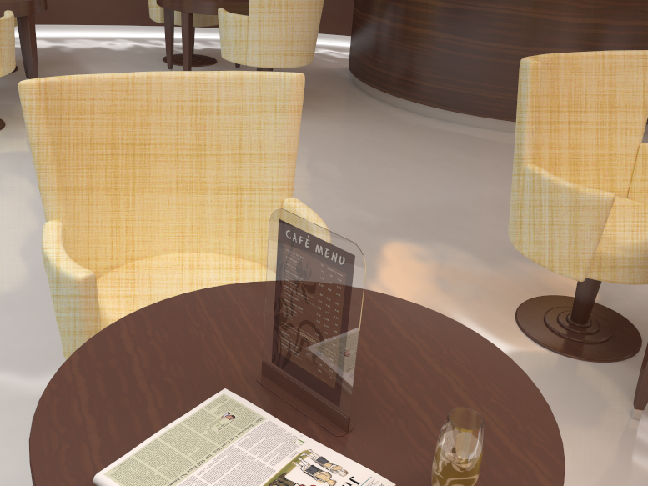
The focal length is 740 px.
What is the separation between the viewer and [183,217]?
2.18 meters

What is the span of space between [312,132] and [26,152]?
1782 millimetres

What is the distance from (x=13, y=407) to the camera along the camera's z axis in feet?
7.29

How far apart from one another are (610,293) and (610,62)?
0.98 metres

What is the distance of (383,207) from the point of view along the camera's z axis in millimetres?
3846

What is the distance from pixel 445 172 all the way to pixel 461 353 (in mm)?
3068

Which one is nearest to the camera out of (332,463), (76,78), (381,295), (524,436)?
(332,463)

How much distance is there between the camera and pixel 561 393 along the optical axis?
8.19 ft

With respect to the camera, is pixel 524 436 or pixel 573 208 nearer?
pixel 524 436

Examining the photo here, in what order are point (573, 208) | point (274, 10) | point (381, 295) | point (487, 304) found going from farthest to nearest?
point (274, 10) > point (487, 304) > point (573, 208) > point (381, 295)

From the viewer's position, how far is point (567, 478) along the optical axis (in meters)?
2.12

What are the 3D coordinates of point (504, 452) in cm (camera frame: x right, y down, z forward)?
(29, 34, 119)

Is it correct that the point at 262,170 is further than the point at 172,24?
No

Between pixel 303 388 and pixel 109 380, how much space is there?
338 mm

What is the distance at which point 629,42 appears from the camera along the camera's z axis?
5.01m

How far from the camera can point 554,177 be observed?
7.97 ft

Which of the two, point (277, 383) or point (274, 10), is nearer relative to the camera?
point (277, 383)

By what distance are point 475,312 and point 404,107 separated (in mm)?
2980

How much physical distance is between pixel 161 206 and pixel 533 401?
1.25 m

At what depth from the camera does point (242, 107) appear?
81.7 inches

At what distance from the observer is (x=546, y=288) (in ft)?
10.4

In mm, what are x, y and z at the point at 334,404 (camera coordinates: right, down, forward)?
(16, 264, 1205)

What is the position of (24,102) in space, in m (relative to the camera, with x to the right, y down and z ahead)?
(-0.70, -0.33, 1.74)
